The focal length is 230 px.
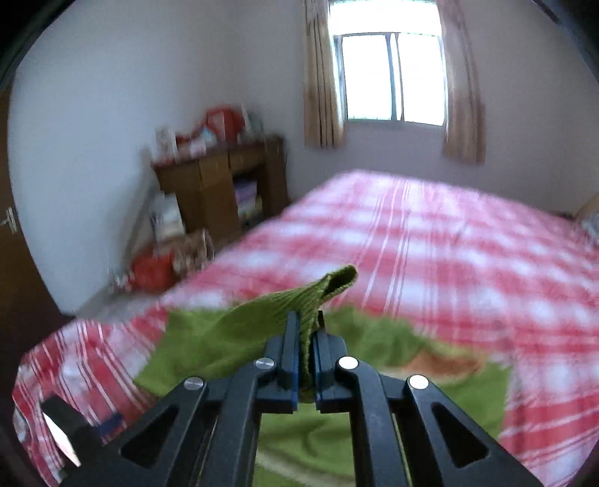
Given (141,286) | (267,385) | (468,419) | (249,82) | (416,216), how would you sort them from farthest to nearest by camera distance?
(249,82)
(141,286)
(416,216)
(267,385)
(468,419)

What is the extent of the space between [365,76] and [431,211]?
1665 mm

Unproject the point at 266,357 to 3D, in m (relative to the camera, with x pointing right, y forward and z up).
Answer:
(-0.013, 0.080, -0.036)

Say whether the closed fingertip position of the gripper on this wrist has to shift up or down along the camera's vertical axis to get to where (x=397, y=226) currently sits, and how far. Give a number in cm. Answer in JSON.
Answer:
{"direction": "up", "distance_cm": 13.1}

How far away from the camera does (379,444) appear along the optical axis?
4.1 cm

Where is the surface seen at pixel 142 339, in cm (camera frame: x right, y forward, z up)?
(-25.5, 29.1, -12.9)

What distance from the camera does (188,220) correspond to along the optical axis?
1554 millimetres

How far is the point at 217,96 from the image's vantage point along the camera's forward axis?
173.2 centimetres

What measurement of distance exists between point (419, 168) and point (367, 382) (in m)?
2.05

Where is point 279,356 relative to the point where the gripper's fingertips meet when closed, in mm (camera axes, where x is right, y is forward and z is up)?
(-9, -47, 0)

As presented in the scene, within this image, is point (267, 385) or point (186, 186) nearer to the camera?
point (267, 385)

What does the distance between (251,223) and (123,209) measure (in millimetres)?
1091

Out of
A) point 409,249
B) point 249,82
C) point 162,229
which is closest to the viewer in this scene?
point 409,249

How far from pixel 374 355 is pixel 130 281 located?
5.416 ft

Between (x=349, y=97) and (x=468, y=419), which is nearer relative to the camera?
(x=468, y=419)

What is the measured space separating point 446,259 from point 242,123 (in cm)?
206.4

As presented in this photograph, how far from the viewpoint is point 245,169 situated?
167.4cm

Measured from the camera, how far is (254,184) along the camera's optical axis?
1.86 metres

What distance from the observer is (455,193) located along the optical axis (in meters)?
0.90

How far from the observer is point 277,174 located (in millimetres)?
2036

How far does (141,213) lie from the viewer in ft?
4.65

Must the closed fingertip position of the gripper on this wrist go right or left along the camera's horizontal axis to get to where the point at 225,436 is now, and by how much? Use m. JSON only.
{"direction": "left", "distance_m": 0.020}

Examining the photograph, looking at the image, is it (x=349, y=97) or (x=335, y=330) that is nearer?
(x=335, y=330)

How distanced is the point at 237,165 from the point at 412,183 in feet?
4.03

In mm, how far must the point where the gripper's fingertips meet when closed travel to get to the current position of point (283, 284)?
278

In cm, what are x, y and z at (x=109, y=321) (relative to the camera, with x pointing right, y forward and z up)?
(-124.5, 106.9, -39.9)
